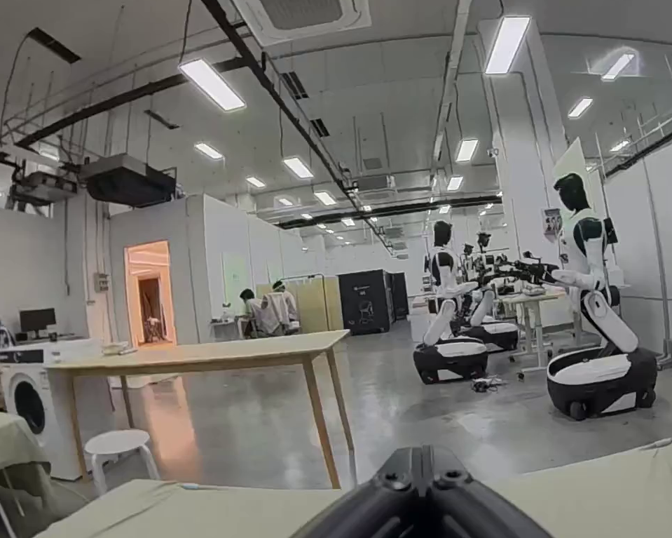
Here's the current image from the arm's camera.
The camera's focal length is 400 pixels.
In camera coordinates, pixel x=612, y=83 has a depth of 612 cm.
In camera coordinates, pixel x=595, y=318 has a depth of 210 cm.
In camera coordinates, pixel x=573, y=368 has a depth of 207 cm.
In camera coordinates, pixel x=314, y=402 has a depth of 177 cm.
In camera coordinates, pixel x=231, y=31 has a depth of 350 cm.
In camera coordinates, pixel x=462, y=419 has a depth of 257 cm.
